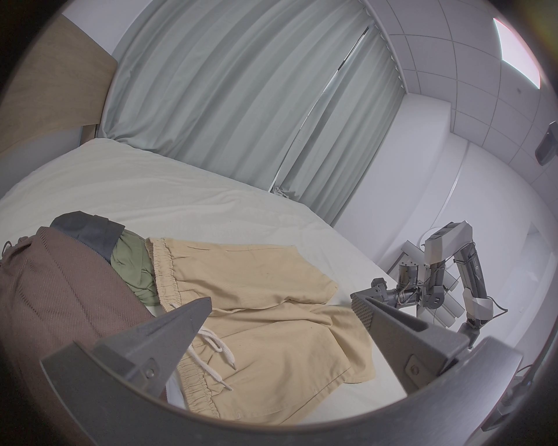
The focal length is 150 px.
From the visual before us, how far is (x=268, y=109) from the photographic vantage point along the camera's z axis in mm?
980

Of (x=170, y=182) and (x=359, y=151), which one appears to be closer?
(x=170, y=182)

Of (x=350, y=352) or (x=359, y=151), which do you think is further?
(x=359, y=151)

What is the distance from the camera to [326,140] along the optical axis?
136.4 cm

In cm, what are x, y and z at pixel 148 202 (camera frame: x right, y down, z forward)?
(-37.8, -6.1, 35.1)

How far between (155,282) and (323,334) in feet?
1.049

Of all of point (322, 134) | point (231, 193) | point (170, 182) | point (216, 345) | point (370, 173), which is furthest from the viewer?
point (370, 173)

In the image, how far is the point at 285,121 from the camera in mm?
1100

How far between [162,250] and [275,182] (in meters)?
1.312

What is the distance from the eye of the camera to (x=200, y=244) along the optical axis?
0.330 m

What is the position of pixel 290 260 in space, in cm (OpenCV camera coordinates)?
(4.0, 12.4, 49.6)

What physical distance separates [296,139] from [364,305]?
141.8cm

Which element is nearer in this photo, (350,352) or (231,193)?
(350,352)

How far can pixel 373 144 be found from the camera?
5.767ft

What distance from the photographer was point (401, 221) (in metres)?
1.774

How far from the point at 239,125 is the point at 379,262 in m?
2.511

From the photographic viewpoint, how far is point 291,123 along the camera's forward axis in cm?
113.6

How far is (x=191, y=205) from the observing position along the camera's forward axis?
473 millimetres

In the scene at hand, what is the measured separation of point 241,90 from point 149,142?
27.61 inches

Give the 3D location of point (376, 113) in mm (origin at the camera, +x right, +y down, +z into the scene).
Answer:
(1255, -1418, 1454)

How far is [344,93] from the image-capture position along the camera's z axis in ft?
3.635

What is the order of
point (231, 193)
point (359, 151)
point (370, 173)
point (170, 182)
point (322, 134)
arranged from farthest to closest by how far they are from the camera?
point (370, 173) > point (359, 151) > point (322, 134) > point (231, 193) > point (170, 182)

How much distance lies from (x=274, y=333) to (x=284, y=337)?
0.020m
